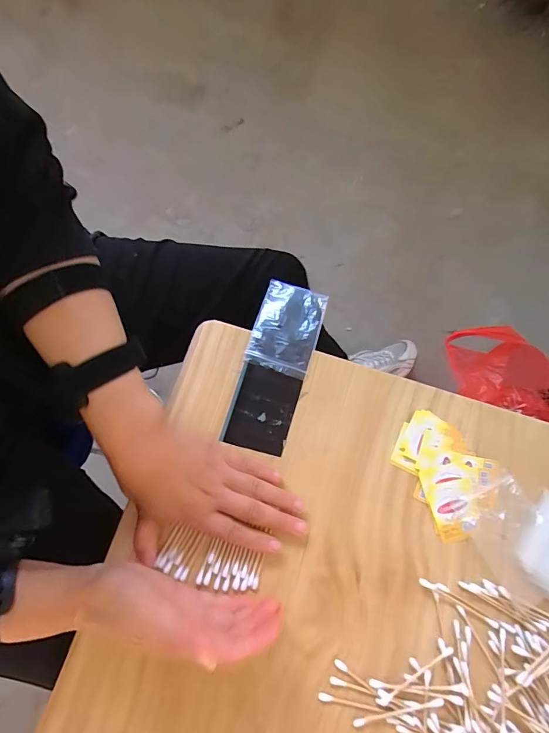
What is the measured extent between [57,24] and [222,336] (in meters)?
1.463

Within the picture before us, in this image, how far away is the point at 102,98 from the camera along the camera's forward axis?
1.168 metres

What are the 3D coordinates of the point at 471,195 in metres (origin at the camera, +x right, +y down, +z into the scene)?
(0.611, -0.528, 1.212)

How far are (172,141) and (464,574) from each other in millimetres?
1286

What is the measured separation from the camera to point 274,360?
1.258 feet

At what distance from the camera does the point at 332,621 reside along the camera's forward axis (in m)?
0.327

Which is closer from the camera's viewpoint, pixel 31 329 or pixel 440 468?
pixel 31 329

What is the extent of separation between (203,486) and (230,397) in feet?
0.299

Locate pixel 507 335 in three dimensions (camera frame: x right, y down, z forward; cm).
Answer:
(46.4, -6.3, 78.0)

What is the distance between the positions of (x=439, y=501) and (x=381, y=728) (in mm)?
179

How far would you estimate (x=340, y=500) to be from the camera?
356 millimetres

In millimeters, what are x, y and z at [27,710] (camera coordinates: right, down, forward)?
(-481, 670, 762)

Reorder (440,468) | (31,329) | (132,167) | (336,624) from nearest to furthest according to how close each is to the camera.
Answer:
(31,329)
(336,624)
(440,468)
(132,167)

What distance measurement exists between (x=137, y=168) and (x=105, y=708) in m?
1.215

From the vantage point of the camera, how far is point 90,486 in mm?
415

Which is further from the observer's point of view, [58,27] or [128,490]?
[58,27]

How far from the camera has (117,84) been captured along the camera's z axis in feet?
3.948

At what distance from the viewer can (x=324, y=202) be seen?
4.312ft

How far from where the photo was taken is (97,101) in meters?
1.167

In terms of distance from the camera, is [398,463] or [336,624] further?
[398,463]

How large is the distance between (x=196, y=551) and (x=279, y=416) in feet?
0.449

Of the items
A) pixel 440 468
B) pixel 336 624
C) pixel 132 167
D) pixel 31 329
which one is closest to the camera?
pixel 31 329

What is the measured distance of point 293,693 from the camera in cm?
30.8
